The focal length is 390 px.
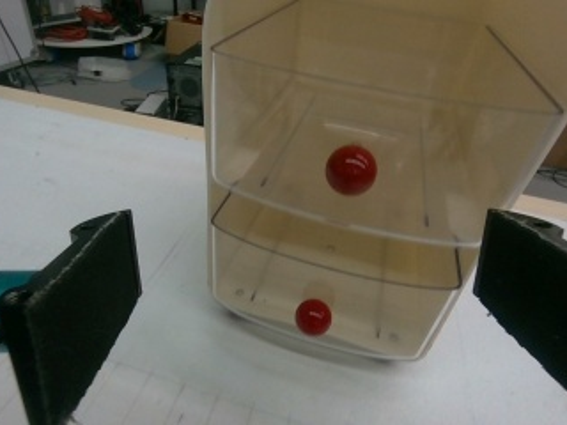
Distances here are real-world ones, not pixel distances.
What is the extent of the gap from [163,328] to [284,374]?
76 millimetres

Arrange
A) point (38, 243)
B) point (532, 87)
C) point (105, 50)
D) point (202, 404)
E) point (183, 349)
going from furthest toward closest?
point (105, 50)
point (38, 243)
point (183, 349)
point (202, 404)
point (532, 87)

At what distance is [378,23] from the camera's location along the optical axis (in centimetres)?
26.7

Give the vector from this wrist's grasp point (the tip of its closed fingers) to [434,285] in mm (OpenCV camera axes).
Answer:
(64, 26, 62)

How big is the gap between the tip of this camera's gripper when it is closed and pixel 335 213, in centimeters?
5.2

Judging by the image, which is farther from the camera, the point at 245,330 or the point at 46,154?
the point at 46,154

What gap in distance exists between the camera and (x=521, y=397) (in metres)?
0.22

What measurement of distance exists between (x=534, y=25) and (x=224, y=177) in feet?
0.47

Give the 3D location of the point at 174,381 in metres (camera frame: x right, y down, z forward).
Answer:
(-0.058, 0.090, 0.201)

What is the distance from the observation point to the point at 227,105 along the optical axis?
0.540 feet

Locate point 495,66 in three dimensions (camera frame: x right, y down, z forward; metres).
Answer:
(0.110, -0.076, 0.205)

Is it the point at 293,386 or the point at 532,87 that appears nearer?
the point at 532,87

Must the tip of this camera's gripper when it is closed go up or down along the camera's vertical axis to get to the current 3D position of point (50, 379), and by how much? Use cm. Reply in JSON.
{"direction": "down", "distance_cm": 2.0}

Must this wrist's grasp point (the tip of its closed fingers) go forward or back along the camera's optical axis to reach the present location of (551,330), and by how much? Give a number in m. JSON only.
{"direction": "back", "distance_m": 0.035}

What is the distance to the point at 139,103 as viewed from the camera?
6.591 feet

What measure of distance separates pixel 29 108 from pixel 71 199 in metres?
0.21

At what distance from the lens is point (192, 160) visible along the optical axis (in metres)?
0.38

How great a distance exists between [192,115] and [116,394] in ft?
5.43

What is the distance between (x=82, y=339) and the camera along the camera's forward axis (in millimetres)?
68

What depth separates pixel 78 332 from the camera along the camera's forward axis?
0.07 meters

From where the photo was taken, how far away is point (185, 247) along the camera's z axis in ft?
0.93

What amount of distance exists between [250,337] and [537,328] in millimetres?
172

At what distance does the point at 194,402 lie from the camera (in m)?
0.19

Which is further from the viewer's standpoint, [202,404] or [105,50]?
[105,50]

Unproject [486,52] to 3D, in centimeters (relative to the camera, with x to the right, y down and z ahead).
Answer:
(11.5, -9.2, 22.4)

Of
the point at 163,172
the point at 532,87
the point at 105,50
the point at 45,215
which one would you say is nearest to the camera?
the point at 532,87

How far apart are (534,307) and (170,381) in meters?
0.18
